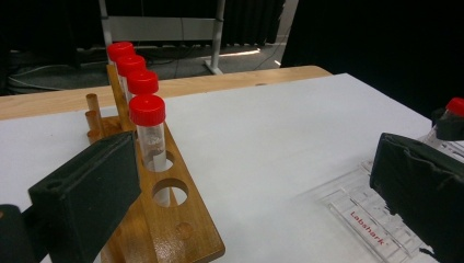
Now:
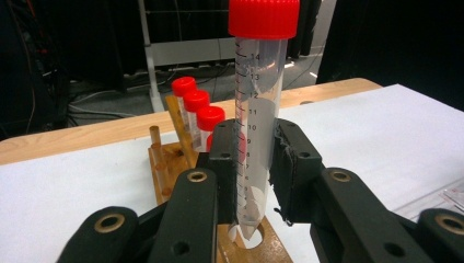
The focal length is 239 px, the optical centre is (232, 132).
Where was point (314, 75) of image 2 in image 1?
[278, 63]
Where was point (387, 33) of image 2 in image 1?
[344, 26]
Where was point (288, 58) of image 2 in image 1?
[254, 45]
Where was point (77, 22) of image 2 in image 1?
out of view
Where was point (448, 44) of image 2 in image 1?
[392, 41]
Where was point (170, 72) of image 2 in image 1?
hidden
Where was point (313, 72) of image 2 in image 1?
[277, 60]
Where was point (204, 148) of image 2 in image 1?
hidden
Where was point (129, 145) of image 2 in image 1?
[69, 116]
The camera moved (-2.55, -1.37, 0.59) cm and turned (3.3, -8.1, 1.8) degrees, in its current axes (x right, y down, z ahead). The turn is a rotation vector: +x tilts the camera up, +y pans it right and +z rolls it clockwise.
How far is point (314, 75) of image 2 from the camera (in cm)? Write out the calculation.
Match in image 1: (278, 63)
Lens distortion: small
Without the rotation = (278, 63) rotated by (-3.3, 8.1, -1.8) degrees = (311, 73)
Shift in x = 311 − 314 = -3 px, too small to triangulate
Estimated depth ≈ 224.4 cm
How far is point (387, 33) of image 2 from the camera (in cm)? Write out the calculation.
Match in image 1: (344, 26)
Lens distortion: small
Without the rotation = (344, 26) rotated by (-3.3, 8.1, -1.8) degrees = (381, 30)
Shift in x = 381 − 387 = -6 px, too small to triangulate
Estimated depth ≈ 115.0 cm
